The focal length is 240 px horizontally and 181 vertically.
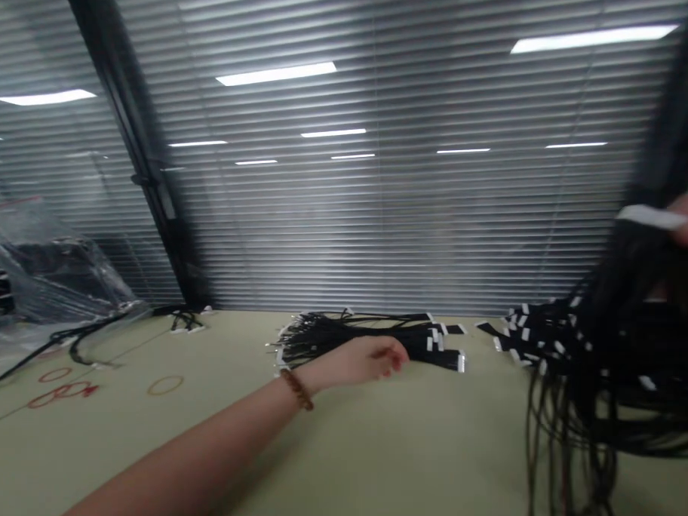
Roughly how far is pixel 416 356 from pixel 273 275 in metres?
0.458

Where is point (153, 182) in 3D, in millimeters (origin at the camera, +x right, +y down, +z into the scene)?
(-437, -232, 604)

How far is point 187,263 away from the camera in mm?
678

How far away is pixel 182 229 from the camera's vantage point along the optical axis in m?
0.656

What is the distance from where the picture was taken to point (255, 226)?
0.657 m

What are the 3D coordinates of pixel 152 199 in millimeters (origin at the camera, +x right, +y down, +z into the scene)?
(-447, -183, 614)

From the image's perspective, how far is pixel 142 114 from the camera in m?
0.566

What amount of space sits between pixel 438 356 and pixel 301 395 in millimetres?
272

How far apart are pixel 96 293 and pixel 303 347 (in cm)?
54.2

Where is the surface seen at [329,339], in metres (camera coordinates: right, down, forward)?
(-0.025, 0.213, 0.466)

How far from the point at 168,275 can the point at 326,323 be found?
0.579m

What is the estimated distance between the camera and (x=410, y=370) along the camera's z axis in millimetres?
317

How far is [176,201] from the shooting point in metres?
0.631

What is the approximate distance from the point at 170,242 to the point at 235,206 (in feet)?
0.667

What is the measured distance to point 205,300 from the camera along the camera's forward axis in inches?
28.14

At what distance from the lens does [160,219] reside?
2.075 ft

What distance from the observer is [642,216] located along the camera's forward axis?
0.094 metres
